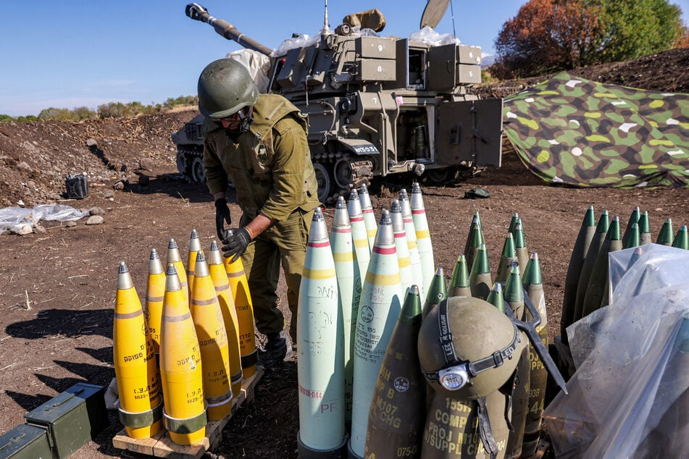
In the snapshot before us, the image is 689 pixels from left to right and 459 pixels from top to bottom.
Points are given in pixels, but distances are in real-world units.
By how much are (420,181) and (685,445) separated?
31.2 feet

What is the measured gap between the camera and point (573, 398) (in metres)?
2.09

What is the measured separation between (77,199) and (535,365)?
11150 mm

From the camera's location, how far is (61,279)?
18.1 ft

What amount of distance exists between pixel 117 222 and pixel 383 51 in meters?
5.27

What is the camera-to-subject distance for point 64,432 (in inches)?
99.8

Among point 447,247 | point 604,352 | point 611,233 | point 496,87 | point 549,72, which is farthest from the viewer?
point 549,72

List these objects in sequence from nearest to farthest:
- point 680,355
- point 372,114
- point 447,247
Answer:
1. point 680,355
2. point 447,247
3. point 372,114

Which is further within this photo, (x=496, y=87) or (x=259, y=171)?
(x=496, y=87)

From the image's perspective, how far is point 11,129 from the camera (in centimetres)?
1359

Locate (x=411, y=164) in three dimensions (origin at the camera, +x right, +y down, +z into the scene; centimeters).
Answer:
(121, -117, 905)

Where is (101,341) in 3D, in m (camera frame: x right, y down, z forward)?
(-1.89, 0.87, 3.92)

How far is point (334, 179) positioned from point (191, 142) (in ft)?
15.6

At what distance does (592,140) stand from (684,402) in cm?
980

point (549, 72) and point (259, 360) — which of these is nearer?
point (259, 360)

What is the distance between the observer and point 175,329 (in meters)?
2.29

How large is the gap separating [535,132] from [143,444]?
9.63 m

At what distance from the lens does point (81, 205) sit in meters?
10.2

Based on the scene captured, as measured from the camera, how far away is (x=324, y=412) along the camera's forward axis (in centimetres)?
218

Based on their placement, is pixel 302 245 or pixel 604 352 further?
pixel 302 245

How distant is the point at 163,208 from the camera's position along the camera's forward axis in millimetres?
9523

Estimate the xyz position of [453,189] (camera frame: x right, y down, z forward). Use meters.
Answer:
(2.24, -0.82, 10.29)

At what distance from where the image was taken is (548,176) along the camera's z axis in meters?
9.80
